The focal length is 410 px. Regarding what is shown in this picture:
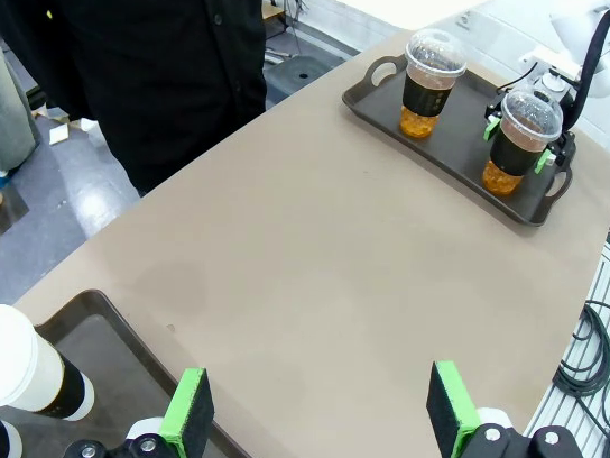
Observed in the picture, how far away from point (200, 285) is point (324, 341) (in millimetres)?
168

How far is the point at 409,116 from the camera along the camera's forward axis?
2.010ft

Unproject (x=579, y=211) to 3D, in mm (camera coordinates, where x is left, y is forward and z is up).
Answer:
(-470, 587, 35)

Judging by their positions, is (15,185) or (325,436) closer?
(325,436)

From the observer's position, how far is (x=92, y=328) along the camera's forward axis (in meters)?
0.446

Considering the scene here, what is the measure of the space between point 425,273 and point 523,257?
162 millimetres

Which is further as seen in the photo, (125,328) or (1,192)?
(1,192)

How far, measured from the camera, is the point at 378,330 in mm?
468

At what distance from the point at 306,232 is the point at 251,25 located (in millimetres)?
362

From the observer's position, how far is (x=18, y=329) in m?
0.274

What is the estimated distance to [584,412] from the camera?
52.9 cm

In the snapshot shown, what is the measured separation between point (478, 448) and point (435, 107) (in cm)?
57.8

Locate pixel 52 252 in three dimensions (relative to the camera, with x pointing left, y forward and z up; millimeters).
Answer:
(1053, 1467, -86)

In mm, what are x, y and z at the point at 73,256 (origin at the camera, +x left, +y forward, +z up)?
(322, 502, -35)

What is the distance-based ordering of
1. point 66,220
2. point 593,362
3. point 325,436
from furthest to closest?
point 66,220
point 593,362
point 325,436

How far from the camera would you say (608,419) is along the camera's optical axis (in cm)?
51.9

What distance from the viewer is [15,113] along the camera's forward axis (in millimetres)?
1457

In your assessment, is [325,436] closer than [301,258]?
Yes

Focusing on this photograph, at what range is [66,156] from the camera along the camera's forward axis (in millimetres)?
1753

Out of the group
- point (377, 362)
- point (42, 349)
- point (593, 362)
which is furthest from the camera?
point (593, 362)

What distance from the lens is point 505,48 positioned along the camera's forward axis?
4.438 feet

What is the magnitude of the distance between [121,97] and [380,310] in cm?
48.8

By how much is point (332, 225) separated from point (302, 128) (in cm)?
19.4
